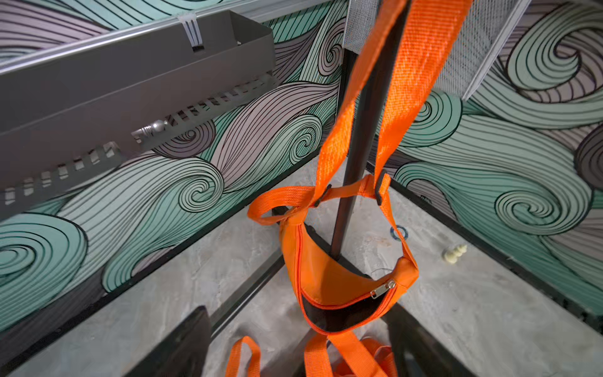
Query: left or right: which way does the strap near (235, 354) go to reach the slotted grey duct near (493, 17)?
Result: Right
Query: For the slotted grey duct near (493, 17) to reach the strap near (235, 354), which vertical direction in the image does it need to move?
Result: Down
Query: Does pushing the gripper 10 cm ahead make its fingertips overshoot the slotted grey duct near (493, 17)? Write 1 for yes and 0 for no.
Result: 0
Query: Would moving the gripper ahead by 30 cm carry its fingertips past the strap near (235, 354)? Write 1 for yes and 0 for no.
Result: 1
